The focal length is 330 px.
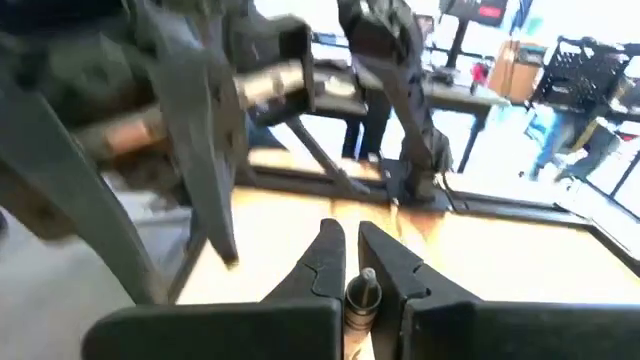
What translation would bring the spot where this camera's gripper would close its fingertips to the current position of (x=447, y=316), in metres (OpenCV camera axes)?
(0.006, 0.000, -0.065)

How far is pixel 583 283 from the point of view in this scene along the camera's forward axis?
0.521 meters

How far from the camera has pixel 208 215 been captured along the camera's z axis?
0.098 meters

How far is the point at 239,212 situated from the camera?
22.11 inches

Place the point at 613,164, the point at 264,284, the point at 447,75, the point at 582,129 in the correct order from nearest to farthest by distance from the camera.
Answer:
1. the point at 264,284
2. the point at 447,75
3. the point at 582,129
4. the point at 613,164

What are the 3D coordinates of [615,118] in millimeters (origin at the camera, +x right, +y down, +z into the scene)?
(1936, -416, 2160)

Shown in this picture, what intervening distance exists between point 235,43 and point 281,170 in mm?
531

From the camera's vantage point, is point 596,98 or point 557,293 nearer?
point 557,293

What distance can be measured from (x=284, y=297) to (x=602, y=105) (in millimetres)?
2721

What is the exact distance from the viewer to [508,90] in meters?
2.122

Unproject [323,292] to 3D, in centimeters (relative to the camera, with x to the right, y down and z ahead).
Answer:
(-0.1, 2.1, 6.1)

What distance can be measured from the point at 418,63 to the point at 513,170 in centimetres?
296.0

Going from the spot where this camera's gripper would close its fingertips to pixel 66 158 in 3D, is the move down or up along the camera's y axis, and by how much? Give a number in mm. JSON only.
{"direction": "up", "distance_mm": 25}

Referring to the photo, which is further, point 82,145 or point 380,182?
point 380,182

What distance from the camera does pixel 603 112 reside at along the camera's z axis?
2087 mm

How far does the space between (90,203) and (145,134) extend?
1.81 inches

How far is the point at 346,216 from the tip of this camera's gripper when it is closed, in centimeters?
48.7

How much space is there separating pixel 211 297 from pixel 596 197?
11.325 feet

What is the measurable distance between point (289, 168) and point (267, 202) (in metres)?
0.115

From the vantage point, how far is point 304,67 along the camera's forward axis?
16.7 cm

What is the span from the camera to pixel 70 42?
0.396 ft

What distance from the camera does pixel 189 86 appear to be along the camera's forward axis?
0.388ft

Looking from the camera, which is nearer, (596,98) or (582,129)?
(596,98)

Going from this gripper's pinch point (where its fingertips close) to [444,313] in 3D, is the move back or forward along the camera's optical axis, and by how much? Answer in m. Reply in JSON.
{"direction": "back", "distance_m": 0.064}

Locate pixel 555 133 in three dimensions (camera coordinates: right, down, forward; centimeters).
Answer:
(179.4, -36.9, 253.0)

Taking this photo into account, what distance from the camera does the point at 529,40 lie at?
77.84 inches

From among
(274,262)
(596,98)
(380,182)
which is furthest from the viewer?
(596,98)
